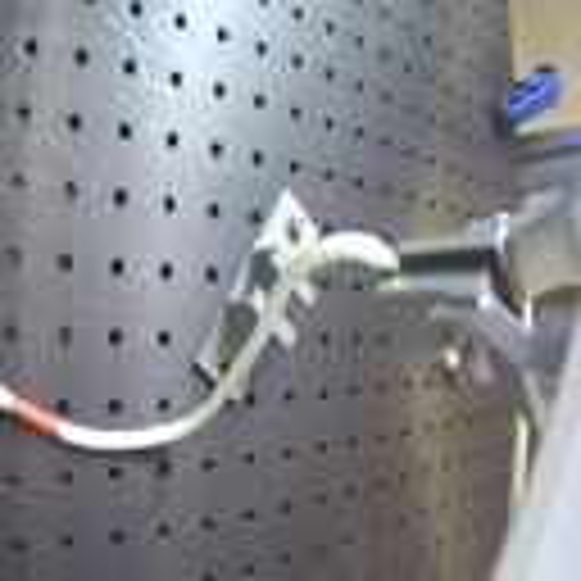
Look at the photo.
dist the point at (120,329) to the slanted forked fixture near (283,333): 8 centimeters
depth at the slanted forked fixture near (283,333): 23 centimeters
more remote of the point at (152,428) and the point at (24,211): the point at (152,428)
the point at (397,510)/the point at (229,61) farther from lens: the point at (397,510)
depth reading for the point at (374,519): 30 centimeters
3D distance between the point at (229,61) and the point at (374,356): 16 centimeters
